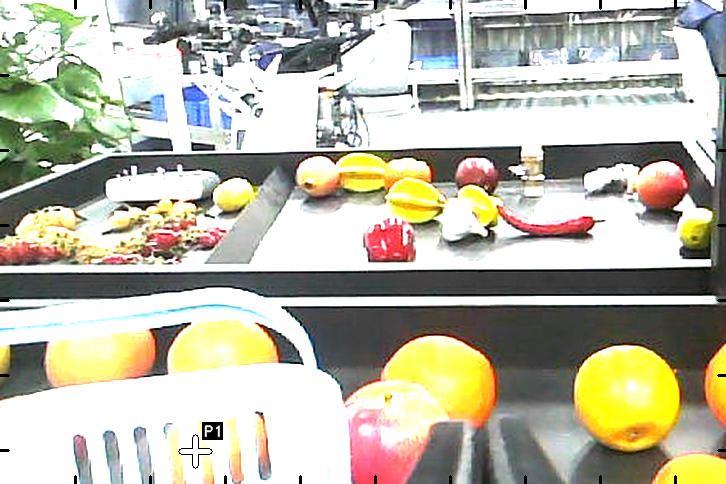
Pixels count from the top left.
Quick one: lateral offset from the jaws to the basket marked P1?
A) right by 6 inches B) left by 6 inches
B
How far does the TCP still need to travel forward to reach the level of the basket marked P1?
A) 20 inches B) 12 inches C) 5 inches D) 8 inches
B
